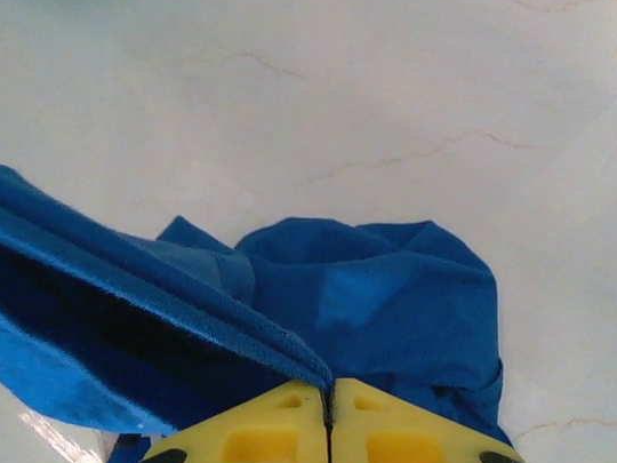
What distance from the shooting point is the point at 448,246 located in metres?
0.354

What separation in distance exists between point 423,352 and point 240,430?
27.7 cm

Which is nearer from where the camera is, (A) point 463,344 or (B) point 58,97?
(A) point 463,344

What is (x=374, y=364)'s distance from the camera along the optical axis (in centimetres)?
31.6

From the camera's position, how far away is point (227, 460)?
0.216ft

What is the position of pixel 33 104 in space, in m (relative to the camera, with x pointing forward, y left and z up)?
(0.443, 0.265, 0.122)

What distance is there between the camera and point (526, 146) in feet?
1.375

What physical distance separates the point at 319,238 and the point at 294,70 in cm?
19.7

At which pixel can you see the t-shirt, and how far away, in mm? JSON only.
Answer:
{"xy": [385, 298], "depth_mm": 329}

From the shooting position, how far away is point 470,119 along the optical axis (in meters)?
0.429

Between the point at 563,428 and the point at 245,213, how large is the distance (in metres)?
0.316

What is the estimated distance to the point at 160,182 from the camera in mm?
414

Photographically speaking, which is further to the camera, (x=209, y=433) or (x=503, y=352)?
(x=503, y=352)

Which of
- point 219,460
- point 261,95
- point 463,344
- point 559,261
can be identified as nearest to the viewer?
point 219,460

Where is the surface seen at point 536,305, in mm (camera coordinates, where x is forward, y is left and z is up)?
(372, -194, -63)

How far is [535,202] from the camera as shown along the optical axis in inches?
15.80

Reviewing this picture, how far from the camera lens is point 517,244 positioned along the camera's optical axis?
389mm

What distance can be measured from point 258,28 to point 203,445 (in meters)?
0.469
